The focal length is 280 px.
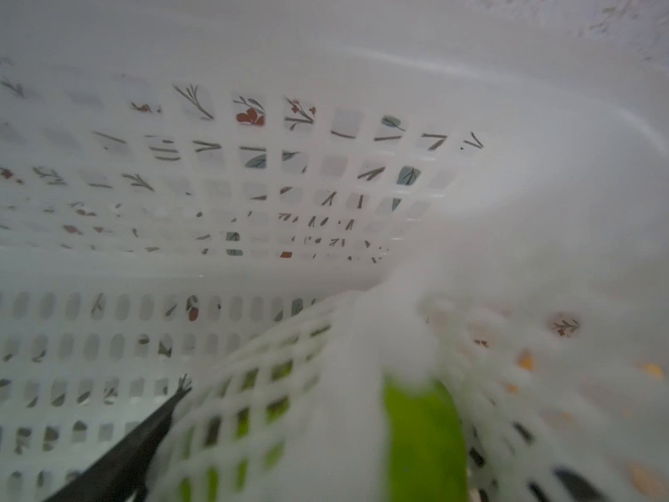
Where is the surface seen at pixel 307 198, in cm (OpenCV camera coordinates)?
(-0.8, -1.4, 7.9)

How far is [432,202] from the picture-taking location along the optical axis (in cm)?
8.0

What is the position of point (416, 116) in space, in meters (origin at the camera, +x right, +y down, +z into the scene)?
(0.017, -0.026, 0.058)

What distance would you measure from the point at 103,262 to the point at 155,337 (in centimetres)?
3.6

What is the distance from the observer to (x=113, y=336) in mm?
117

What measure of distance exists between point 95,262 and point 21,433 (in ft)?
0.22

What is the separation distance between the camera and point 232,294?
12.6cm

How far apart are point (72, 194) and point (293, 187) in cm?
6.0

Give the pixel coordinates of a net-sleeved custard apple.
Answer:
(424,434)

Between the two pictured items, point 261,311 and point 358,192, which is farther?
point 261,311

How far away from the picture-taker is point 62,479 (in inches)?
4.24

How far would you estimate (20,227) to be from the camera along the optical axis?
0.303ft

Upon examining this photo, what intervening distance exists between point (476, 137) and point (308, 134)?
37 mm

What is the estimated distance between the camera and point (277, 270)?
0.13 metres

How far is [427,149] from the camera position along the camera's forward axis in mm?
65

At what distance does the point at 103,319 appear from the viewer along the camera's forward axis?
4.60 inches

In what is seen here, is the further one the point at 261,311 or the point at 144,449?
the point at 261,311
